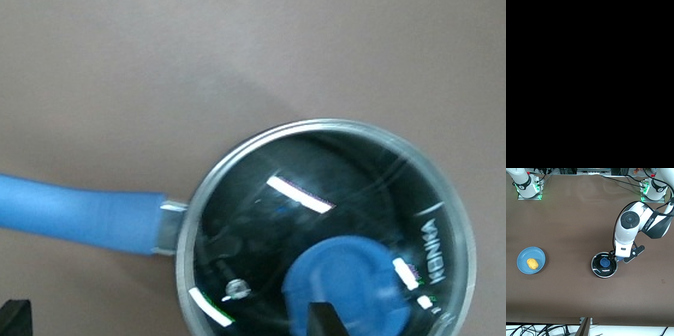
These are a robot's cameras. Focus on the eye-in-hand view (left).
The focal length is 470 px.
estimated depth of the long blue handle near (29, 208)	26.4 centimeters
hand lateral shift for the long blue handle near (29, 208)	8.7 centimeters left
